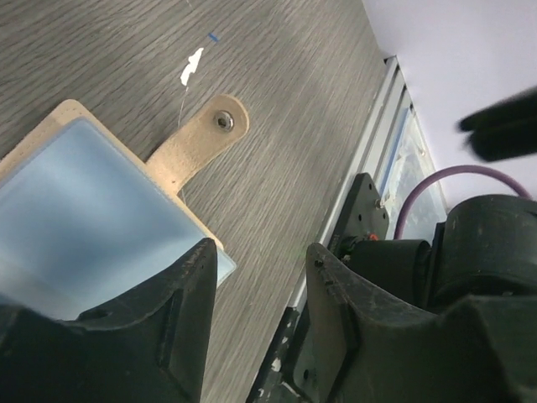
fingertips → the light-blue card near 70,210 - 7.3cm
